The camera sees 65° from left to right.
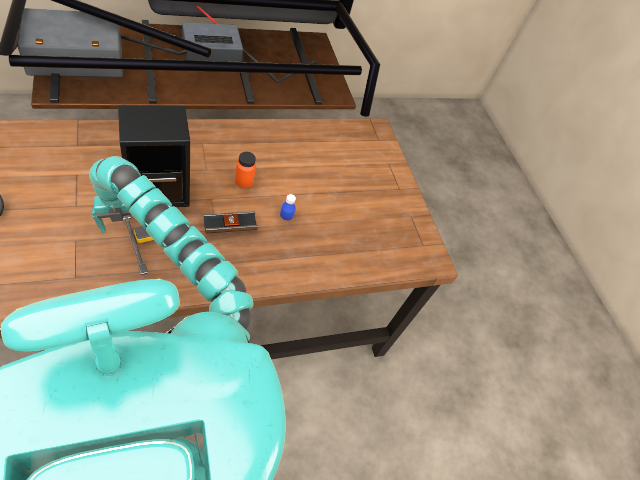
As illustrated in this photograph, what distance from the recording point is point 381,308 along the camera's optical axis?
2.65m

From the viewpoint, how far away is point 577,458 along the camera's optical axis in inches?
94.50

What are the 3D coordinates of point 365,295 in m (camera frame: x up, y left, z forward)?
(-0.295, -0.242, 2.677)

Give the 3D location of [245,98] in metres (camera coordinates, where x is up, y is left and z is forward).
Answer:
(0.598, 0.315, 2.127)

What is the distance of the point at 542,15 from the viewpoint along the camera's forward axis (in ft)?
10.76

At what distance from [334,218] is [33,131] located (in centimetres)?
113.7

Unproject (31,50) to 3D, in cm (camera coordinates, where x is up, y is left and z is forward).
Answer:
(69.6, 106.0, 184.9)

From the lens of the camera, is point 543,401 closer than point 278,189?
No

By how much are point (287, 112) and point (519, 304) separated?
1.90 meters

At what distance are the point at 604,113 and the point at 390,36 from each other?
1.37 metres

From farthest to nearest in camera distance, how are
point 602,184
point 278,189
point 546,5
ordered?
1. point 546,5
2. point 602,184
3. point 278,189

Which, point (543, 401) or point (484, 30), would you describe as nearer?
point (543, 401)

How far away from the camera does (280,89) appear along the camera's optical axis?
2.21 m

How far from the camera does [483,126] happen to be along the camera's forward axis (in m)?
3.77

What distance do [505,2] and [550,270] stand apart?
5.758ft

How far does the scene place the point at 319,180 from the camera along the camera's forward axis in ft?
6.51

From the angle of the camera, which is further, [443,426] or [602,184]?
[602,184]

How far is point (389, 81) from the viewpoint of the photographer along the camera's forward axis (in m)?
3.59

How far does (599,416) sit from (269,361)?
229.1cm

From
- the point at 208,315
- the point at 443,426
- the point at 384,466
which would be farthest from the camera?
the point at 443,426

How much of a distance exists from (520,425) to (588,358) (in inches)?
25.14

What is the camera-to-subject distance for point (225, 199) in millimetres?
1830

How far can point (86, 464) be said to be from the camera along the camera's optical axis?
0.79 metres
